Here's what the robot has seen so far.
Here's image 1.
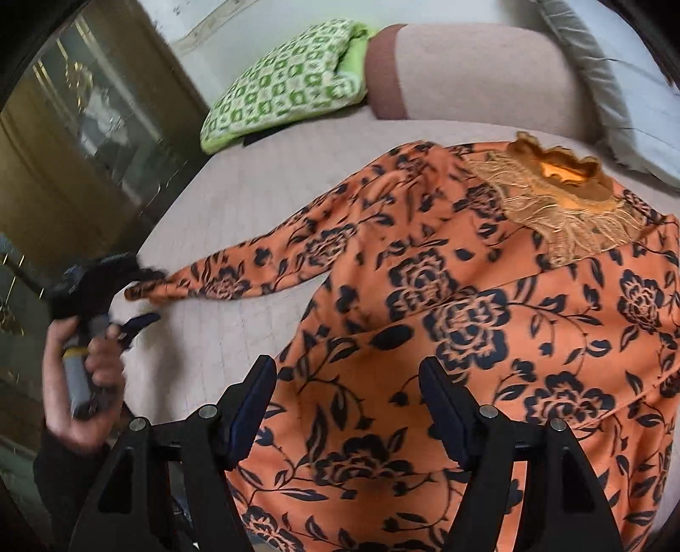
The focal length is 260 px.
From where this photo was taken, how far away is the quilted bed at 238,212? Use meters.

approximately 0.417 m

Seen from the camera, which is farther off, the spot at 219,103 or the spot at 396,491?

the spot at 219,103

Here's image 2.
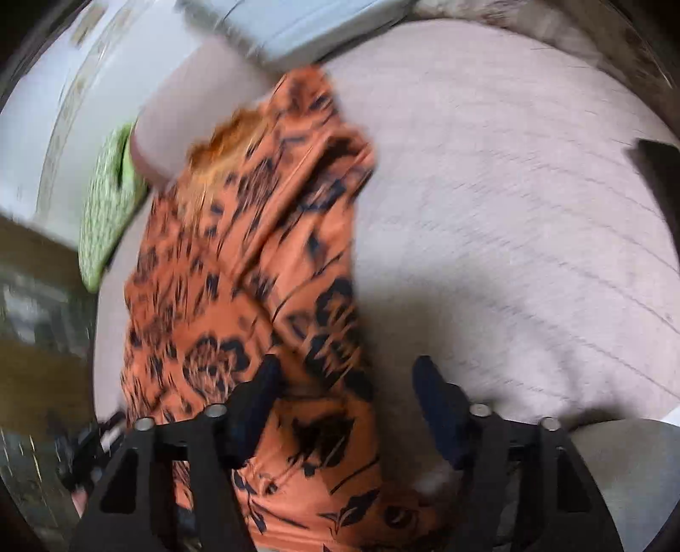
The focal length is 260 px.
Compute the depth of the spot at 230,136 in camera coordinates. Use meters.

approximately 0.362 m

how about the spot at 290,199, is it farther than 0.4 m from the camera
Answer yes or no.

no

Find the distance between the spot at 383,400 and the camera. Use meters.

approximately 0.145 m

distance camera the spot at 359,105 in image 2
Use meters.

approximately 0.243 m

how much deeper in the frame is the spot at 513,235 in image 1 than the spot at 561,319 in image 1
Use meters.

approximately 0.055 m

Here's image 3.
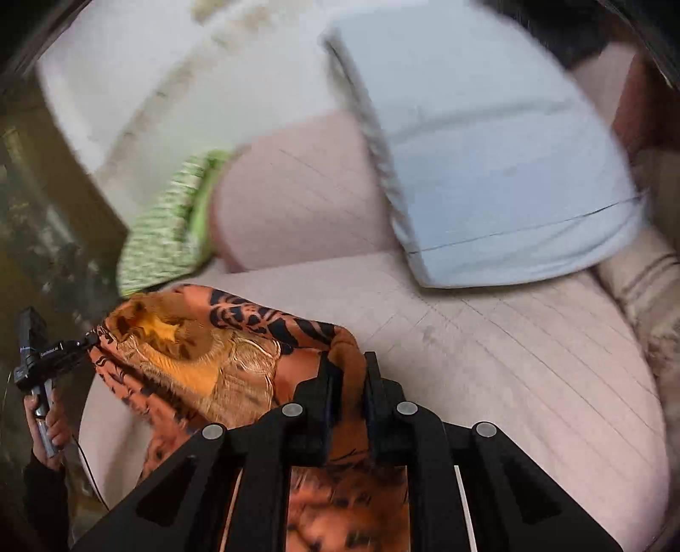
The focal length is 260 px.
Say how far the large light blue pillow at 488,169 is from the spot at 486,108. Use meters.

approximately 0.076 m

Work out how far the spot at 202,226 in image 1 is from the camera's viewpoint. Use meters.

approximately 0.451 m

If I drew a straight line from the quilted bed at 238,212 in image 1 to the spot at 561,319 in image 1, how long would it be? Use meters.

approximately 0.469 m

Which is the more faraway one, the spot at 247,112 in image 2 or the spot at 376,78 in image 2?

the spot at 247,112 in image 2

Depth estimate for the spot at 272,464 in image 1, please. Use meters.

approximately 0.178 m

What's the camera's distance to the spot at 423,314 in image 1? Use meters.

approximately 0.192 m

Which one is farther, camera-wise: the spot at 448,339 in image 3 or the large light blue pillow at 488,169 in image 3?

the spot at 448,339 in image 3

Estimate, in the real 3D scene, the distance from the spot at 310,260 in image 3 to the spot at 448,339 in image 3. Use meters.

approximately 0.313 m

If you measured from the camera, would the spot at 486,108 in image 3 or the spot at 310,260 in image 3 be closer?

the spot at 486,108 in image 3

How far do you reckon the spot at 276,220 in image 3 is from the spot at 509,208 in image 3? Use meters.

approximately 0.401 m

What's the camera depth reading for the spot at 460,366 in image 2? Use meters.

approximately 0.129 m

